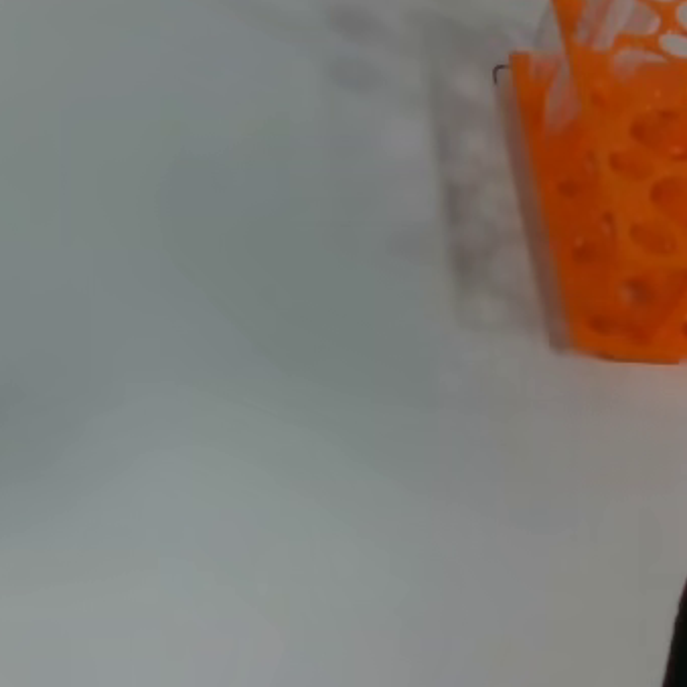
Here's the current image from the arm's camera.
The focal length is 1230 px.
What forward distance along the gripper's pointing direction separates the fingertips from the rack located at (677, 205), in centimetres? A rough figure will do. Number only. 34
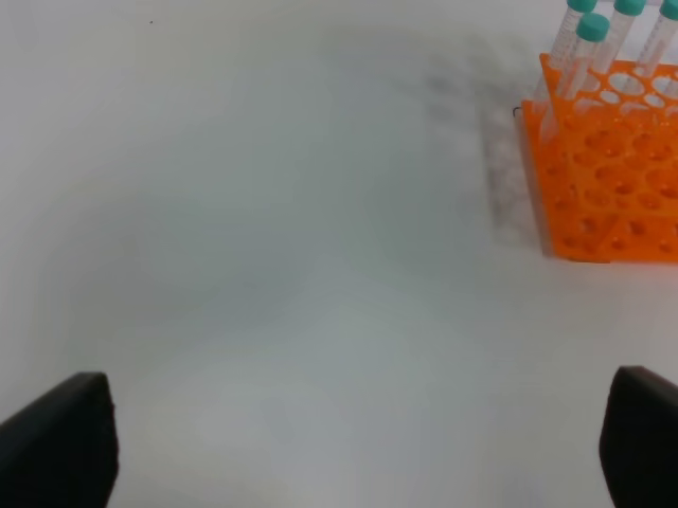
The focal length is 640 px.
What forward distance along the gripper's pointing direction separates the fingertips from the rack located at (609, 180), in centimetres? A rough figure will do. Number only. 34
